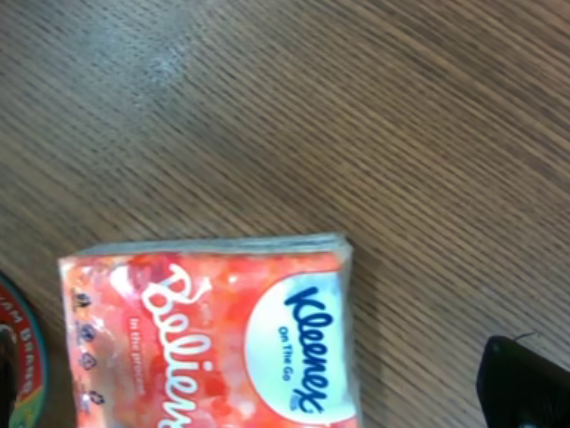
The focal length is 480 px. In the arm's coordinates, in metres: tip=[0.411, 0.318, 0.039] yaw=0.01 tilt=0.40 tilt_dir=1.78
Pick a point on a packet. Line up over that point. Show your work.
Packet: pixel (209, 322)
Where the gripper would land: (253, 331)
Error right in the image ≈ -0.011 m
Error up in the image ≈ 0.001 m
Image right, in the arm's axes = (cos(yaw), sin(yaw)) = (cos(0.01), sin(0.01)) = (1.000, 0.010)
Image up, in the arm's axes = (-sin(yaw), cos(yaw)) = (-0.010, 1.000)
Move = error right × image right + error up × image up = -0.011 × (1.000, 0.010) + 0.001 × (-0.010, 1.000) = (-0.011, 0.001) m
Target = tip + move = (0.411, 0.318) + (-0.011, 0.001) = (0.400, 0.319) m
Distance to move = √((-0.011)² + 0.001²) = 0.011 m
Lined up to begin with (within 0.02 m)? 0.011 < 0.02, so yes
